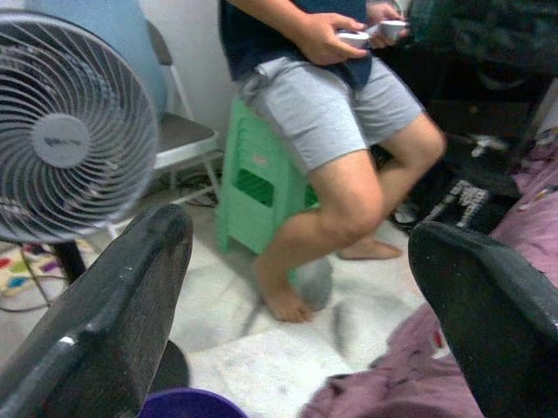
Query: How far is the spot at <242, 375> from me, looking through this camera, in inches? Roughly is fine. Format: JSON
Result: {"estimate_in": 34}
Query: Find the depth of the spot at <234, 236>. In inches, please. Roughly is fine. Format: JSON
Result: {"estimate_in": 45}
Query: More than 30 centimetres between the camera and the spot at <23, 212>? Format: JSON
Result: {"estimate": true}
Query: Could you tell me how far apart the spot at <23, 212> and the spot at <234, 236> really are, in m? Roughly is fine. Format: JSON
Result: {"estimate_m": 0.76}
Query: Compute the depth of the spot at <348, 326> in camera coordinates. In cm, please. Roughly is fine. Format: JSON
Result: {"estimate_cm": 103}
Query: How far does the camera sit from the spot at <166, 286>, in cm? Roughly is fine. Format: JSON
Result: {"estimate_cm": 8}
